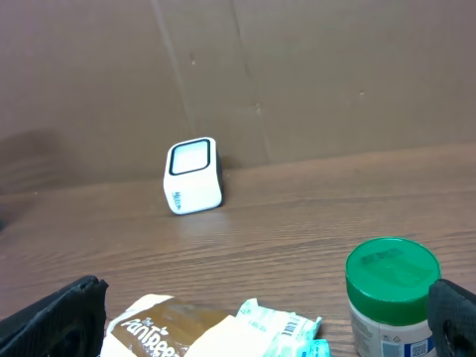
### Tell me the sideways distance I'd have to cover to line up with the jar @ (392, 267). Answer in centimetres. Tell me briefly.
Probably 8.4 cm to the right.

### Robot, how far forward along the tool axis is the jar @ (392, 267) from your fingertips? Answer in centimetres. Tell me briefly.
11.0 cm more.

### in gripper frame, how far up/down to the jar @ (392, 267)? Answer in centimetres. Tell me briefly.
You'd move 8.2 cm down.

